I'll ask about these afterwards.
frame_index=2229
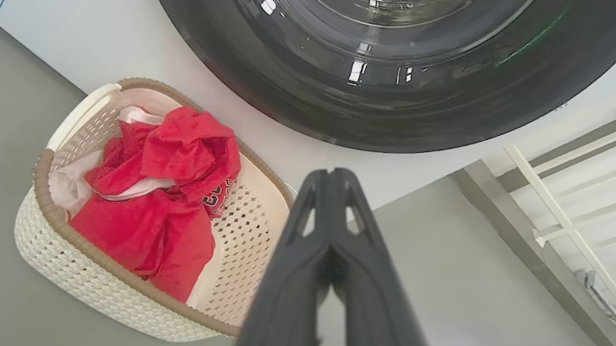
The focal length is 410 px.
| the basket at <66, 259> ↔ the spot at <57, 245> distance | 19 millimetres |
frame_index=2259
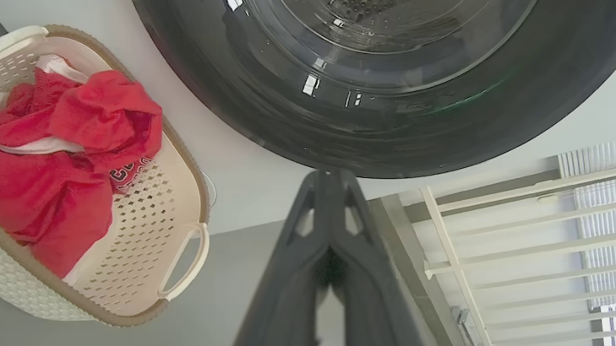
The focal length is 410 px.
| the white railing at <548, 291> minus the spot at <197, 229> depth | 1391 millimetres |
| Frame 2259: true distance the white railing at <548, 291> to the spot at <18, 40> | 2237 millimetres |
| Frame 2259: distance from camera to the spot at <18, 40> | 368 millimetres |
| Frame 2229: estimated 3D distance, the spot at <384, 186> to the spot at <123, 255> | 345 millimetres |
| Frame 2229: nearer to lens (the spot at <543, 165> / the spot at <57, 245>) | The spot at <57, 245> |
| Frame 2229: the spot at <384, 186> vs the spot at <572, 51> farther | The spot at <384, 186> |
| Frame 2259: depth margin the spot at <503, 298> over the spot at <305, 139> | 1537 millimetres |
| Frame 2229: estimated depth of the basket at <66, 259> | 397 millimetres |
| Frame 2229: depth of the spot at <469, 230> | 1488 millimetres |
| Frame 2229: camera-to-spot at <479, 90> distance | 418 millimetres |
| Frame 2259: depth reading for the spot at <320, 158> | 481 millimetres |
